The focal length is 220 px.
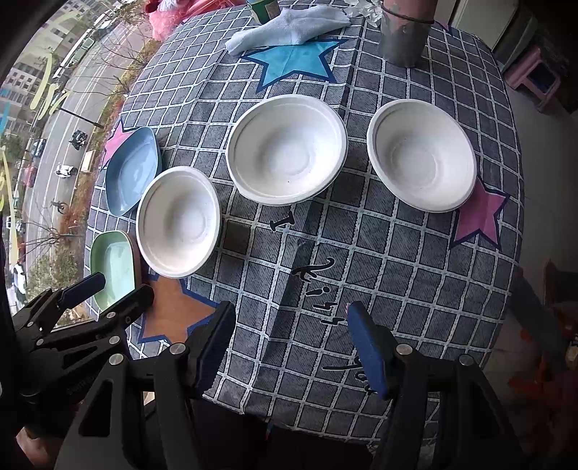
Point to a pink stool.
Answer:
(534,77)

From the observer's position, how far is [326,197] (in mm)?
245

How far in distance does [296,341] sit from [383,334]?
0.185 metres

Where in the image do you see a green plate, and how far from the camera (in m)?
(113, 266), 0.301 m

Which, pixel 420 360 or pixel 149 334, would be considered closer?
pixel 420 360

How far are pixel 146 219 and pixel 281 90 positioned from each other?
251 mm

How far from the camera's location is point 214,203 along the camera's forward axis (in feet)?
0.734

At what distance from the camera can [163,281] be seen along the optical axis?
281mm

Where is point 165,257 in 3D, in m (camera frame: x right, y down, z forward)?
(-0.157, 0.027, 0.252)

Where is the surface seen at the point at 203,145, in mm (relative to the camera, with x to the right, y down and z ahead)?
(-121, -127, 282)

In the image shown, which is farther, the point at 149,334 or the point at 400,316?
the point at 149,334

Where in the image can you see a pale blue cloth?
(289,24)

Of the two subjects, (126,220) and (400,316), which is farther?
(126,220)

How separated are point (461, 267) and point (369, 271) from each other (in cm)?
12.0

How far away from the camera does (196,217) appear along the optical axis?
0.273 meters

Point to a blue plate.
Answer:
(132, 169)

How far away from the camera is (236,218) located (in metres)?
0.264

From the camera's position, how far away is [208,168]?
0.277 m

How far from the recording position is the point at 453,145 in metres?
0.190

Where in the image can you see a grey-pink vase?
[404, 34]

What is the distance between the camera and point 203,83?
28.3cm

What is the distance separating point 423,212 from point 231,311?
0.226 m
